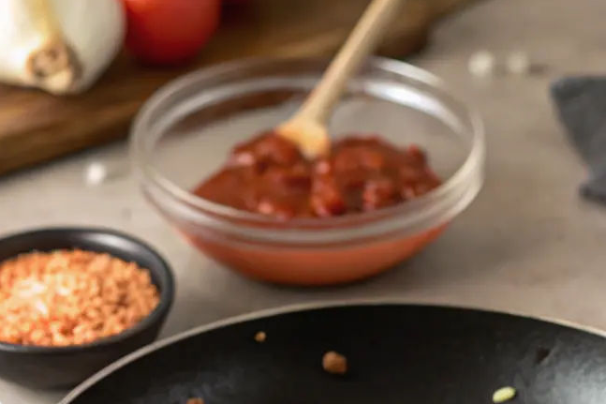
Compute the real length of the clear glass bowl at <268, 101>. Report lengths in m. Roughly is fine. approximately 0.18 m
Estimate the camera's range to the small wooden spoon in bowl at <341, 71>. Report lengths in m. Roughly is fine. approximately 1.06 m
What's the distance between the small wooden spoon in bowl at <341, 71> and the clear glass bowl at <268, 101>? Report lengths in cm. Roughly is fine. approximately 7 cm
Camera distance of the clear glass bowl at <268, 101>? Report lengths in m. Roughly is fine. approximately 1.12 m
